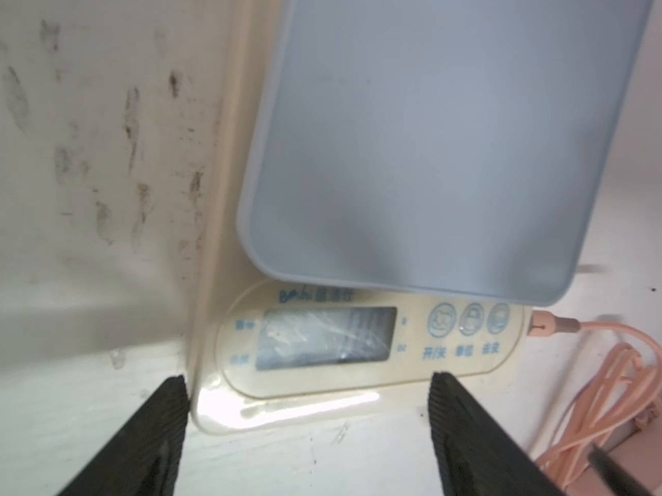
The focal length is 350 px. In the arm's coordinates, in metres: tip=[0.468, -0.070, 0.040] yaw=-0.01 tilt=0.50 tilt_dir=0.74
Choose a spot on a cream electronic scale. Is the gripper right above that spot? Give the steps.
Cream electronic scale: pixel (357, 374)
Going straight down, the gripper lands at: (300, 372)
Gap right in the image: about 0.020 m
Gap up in the image: about -0.006 m
Image right, in the arm's axes = (cos(yaw), sin(yaw)) = (cos(-0.01), sin(-0.01)) = (1.000, -0.010)
Image up, in the arm's axes = (-sin(yaw), cos(yaw)) = (0.010, 1.000)
Move = gap right * image right + gap up * image up = 0.020 * (1.000, -0.010) + (-0.006) * (0.010, 1.000) = (0.020, -0.006) m
New position = tip + move = (0.468, -0.070) + (0.020, -0.006) = (0.488, -0.076) m
Length of the move = sqrt(0.020^2 + (-0.006)^2) = 0.021 m
Lined up (within 0.02 m)? 0.021 >= 0.02, so no
